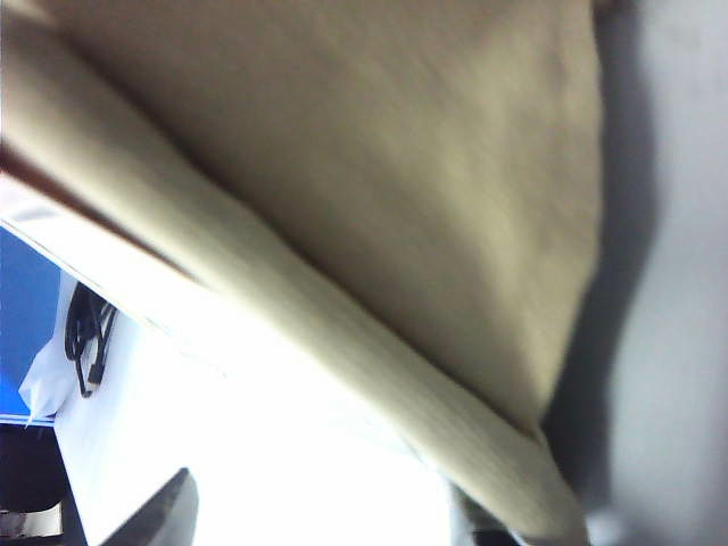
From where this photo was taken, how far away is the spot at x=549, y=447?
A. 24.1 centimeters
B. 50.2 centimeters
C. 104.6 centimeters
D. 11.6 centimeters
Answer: D
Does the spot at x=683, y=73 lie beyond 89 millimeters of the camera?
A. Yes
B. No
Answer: A
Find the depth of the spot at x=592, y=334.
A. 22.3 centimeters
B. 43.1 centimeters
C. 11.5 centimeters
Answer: C
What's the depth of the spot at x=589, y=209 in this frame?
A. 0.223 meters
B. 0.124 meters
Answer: B
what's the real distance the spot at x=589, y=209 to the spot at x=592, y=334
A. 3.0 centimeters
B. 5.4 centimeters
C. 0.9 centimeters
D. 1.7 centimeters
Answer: A
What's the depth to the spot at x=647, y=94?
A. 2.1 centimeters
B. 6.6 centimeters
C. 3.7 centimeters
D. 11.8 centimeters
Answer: D
